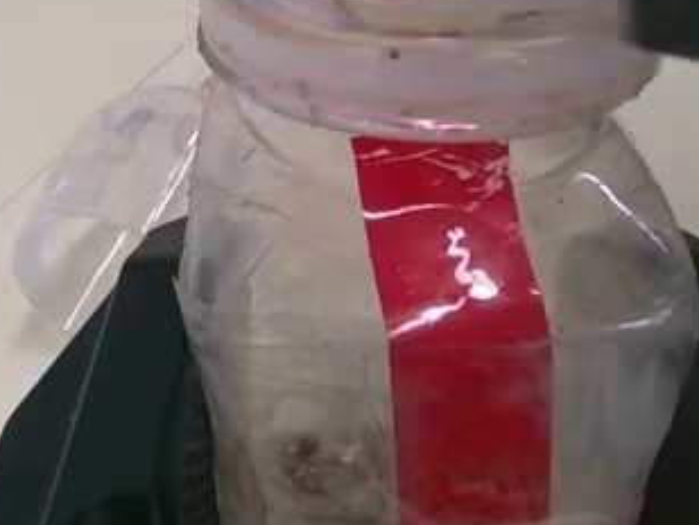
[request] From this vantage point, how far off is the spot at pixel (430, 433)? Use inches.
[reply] around 2.5 in
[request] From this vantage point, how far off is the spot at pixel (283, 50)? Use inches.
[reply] around 2.4 in
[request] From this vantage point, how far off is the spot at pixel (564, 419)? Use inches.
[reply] around 2.5 in
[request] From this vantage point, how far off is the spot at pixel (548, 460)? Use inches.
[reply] around 2.6 in
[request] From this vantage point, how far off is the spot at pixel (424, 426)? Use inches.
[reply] around 2.5 in
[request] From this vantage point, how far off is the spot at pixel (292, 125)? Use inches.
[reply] around 2.5 in
